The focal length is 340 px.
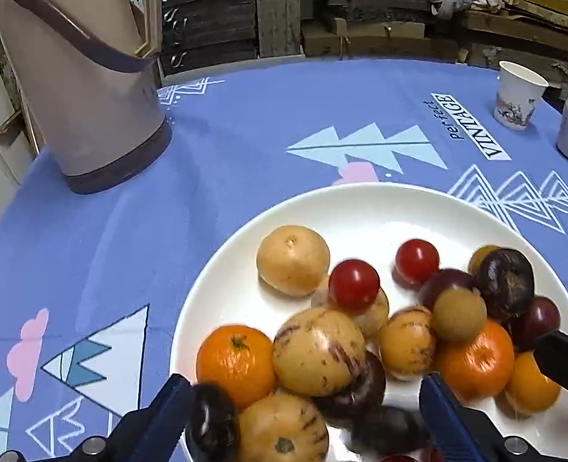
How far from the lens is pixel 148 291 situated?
0.246 meters

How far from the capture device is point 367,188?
244mm

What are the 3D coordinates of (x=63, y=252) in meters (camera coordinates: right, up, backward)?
(-0.229, -0.012, -0.293)

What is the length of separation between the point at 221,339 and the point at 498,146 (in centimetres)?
37.8

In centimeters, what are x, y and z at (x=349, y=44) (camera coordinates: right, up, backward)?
(23.0, 72.7, -112.6)

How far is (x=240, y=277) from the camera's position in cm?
21.6

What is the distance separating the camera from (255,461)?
0.125m

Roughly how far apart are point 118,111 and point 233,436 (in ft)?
1.099

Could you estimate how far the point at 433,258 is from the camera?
0.198 metres

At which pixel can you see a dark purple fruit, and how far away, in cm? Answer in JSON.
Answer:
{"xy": [387, 429], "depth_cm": 12.8}

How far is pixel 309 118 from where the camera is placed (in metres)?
0.395

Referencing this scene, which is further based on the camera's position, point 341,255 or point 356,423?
point 341,255

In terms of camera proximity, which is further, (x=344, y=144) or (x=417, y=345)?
(x=344, y=144)

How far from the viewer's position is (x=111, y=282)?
0.257 metres

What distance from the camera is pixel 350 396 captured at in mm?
149

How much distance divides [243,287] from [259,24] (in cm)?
122.9

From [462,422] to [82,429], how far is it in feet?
0.763

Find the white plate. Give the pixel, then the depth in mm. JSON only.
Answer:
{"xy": [414, 211], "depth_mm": 240}

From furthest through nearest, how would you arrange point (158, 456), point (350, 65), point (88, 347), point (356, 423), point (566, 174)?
1. point (350, 65)
2. point (566, 174)
3. point (88, 347)
4. point (356, 423)
5. point (158, 456)
